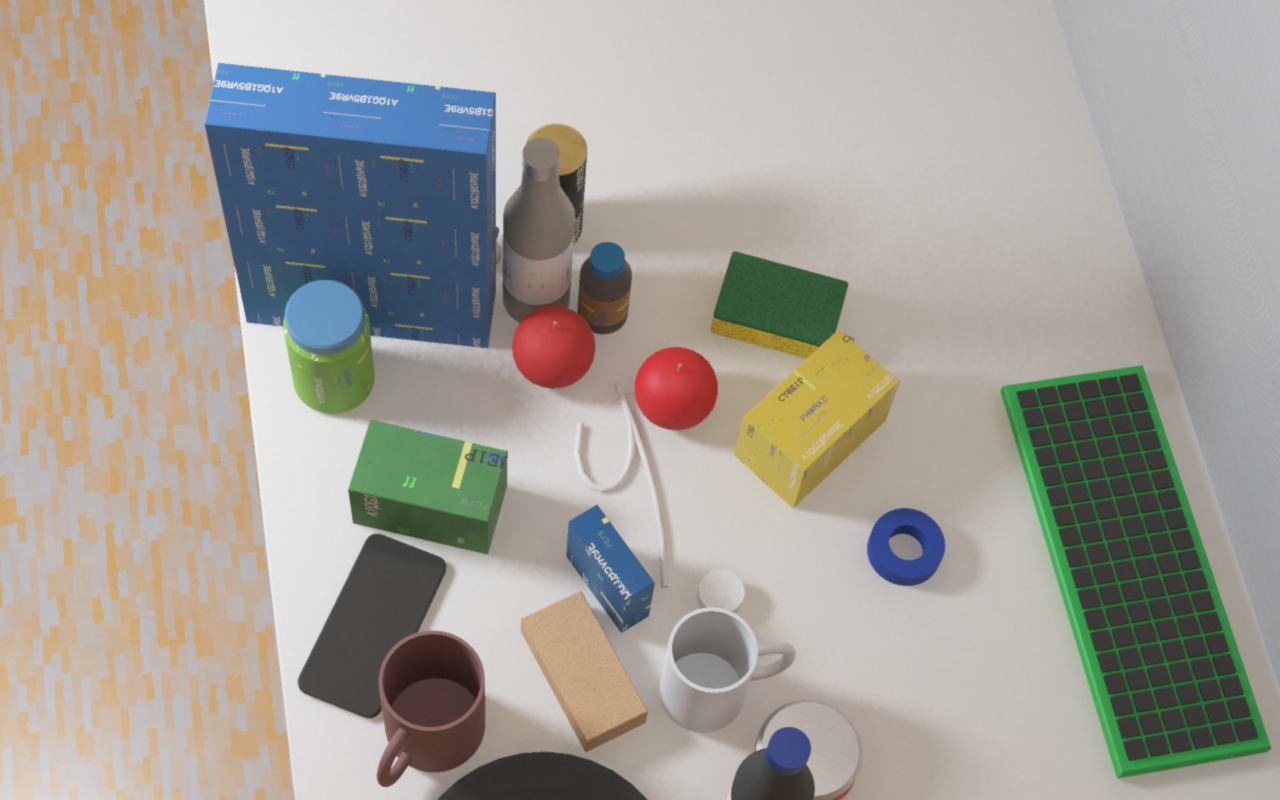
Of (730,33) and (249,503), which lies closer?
(730,33)

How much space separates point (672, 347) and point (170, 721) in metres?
0.888

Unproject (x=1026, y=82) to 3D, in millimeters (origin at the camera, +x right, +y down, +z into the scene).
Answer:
(370, -304, 2047)

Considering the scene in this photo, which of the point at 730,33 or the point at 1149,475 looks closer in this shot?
the point at 1149,475

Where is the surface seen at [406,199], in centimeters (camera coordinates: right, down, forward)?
(-18.3, -15.7, 167.4)

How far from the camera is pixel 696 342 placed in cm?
189.6

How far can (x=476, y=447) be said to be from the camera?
5.772 feet

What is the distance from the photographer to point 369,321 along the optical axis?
6.087 ft

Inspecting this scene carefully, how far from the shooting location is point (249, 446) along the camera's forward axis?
255.5 centimetres

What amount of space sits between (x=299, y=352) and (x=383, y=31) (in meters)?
0.417

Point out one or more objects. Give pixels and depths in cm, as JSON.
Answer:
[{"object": "mug", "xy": [714, 663], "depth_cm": 175.6}, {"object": "bottle", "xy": [605, 288], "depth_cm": 183.0}]

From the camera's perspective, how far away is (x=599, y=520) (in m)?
1.731

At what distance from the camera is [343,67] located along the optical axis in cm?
200.8

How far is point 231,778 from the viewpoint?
7.776 feet

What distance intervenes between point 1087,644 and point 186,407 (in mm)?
1232

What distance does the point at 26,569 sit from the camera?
2467mm

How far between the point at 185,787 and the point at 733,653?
0.883 m

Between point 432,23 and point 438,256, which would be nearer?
point 438,256
